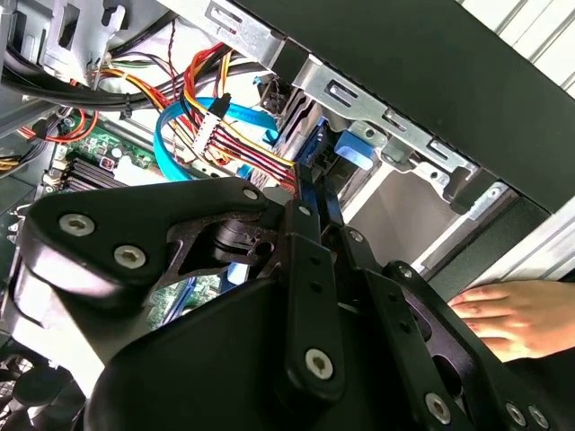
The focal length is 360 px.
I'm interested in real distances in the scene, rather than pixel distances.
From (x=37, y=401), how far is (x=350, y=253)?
352 mm

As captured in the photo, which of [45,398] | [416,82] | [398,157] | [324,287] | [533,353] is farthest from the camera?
[533,353]

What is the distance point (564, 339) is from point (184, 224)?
44.2 centimetres

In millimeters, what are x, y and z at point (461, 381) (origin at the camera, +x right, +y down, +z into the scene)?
(46, 44, 92)

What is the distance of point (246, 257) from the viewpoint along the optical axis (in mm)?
115

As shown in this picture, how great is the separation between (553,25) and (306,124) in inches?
9.39

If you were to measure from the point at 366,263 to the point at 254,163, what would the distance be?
72 mm

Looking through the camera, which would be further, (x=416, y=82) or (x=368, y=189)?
(x=368, y=189)

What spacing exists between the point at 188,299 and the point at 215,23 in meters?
0.332

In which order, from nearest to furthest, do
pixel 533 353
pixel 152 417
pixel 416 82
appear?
pixel 152 417 → pixel 416 82 → pixel 533 353

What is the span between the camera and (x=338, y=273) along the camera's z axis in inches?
4.48

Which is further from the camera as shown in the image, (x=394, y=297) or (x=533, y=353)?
(x=533, y=353)

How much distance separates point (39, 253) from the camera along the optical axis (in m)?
0.064

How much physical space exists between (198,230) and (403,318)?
0.189 feet

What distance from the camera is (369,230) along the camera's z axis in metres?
0.276

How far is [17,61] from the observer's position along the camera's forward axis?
0.169 meters

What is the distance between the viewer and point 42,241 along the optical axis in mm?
63

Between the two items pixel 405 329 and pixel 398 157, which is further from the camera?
pixel 398 157

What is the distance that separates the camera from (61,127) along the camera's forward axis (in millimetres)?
286

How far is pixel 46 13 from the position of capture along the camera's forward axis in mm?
251

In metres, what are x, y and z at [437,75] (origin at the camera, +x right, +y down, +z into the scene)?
(0.052, -0.047, 0.120)

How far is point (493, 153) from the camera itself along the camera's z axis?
135 millimetres

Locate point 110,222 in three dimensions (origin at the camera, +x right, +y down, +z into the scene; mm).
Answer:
(-37, 2, 74)
